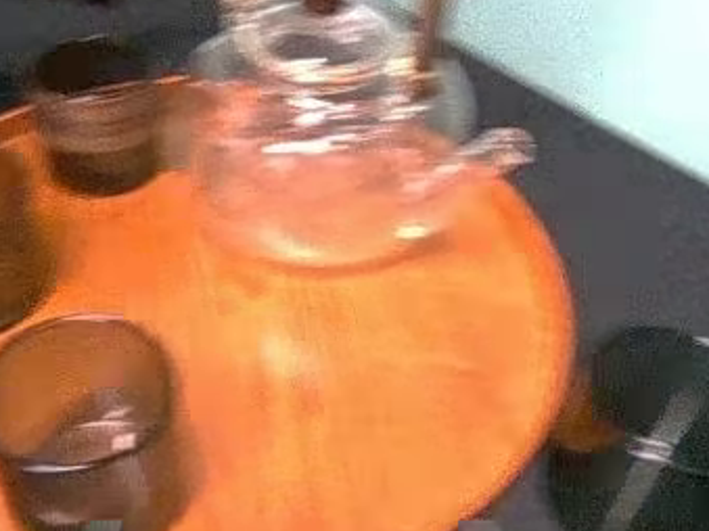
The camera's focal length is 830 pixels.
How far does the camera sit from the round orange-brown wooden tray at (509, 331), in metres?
Looks like 0.366 meters.
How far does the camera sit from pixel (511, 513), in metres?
Looks like 0.301 meters.
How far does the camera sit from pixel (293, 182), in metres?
Looks like 0.357 meters.
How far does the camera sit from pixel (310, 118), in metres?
Looks like 0.353 meters.
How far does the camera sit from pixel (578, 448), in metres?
Looks like 0.292 meters.
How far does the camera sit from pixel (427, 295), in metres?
Looks like 0.381 meters.
